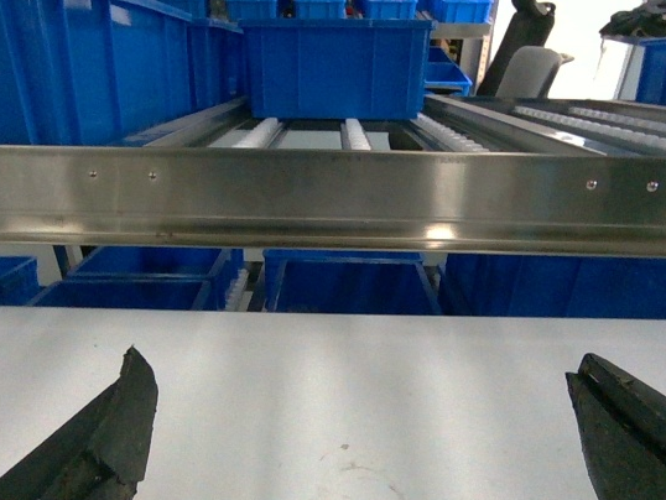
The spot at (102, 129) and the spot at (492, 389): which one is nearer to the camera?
spot at (492, 389)

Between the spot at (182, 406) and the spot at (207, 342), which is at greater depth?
spot at (207, 342)

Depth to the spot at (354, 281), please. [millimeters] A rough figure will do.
1186

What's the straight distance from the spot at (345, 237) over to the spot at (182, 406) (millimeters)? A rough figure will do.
220

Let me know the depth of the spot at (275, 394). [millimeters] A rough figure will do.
443

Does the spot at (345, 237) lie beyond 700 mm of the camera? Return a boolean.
false

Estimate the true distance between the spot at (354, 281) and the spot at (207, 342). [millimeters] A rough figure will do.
705

